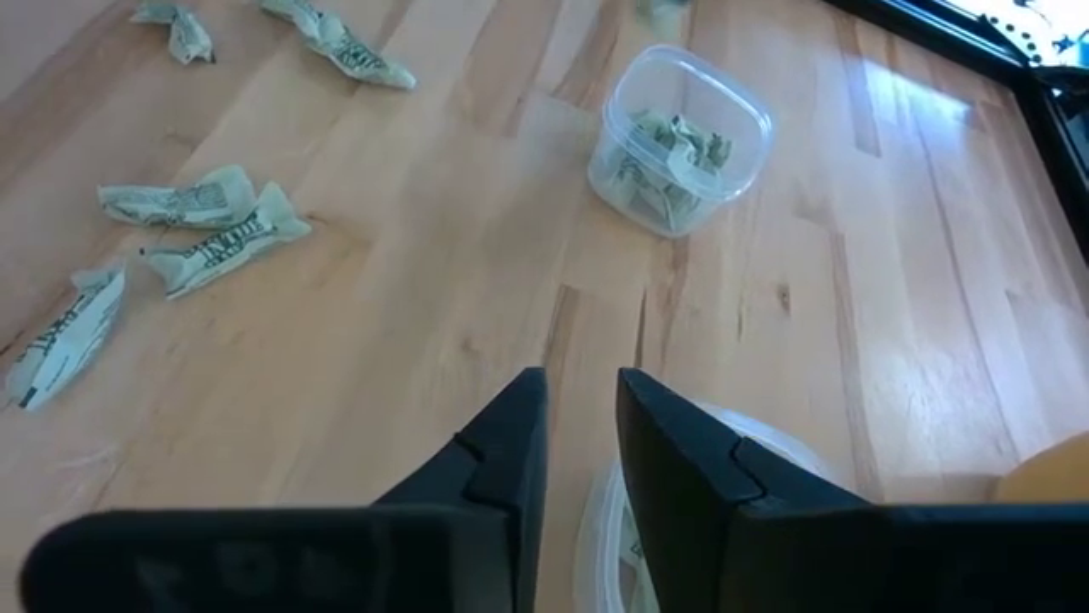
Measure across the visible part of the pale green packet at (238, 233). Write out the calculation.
Actual size: about 5.5 cm
Edge pixels: (161, 274), (292, 206)
Apparent size = sqrt((292 - 161)^2 + (274 - 206)^2) = 148 px
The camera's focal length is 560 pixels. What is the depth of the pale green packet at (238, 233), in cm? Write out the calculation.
Depth = focal length * actual size / apparent size = 560 * 5.5 / 148 = 20.8 cm
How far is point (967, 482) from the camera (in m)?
0.286
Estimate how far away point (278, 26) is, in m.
0.298
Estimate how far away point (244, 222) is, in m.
0.224
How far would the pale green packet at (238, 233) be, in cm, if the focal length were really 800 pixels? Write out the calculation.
Depth = focal length * actual size / apparent size = 800 * 5.5 / 148 = 29.7 cm
